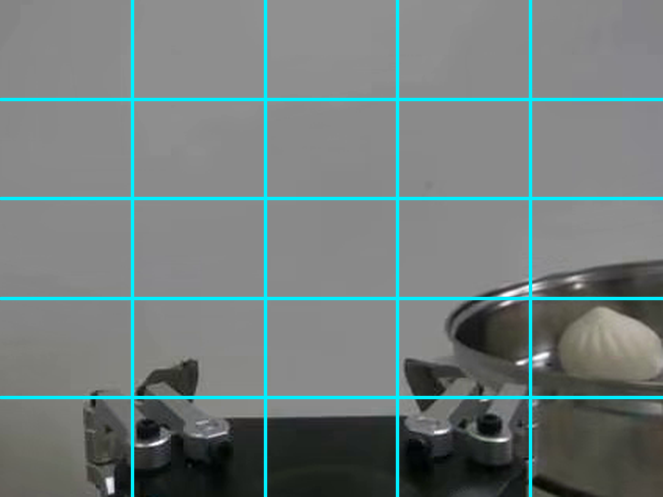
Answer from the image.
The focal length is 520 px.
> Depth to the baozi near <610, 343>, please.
roughly 43.5 cm
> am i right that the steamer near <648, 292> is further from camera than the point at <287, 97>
no
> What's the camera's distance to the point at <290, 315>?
roughly 67.1 cm
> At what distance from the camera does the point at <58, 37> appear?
roughly 62.1 cm
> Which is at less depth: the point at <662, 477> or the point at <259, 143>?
the point at <662, 477>
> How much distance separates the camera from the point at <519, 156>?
roughly 66.4 cm
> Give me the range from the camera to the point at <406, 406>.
roughly 69.3 cm
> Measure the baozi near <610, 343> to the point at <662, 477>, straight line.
roughly 18.5 cm
